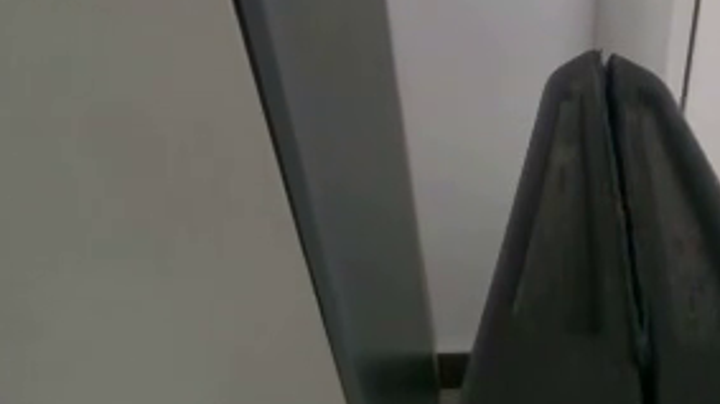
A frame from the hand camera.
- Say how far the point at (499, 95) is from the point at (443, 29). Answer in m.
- 0.08 metres
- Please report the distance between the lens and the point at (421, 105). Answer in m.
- 0.75 metres
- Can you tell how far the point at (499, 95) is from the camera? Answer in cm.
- 72 centimetres
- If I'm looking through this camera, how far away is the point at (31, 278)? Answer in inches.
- 20 inches
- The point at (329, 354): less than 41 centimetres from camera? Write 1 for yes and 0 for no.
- 0
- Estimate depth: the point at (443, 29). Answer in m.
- 0.69 metres
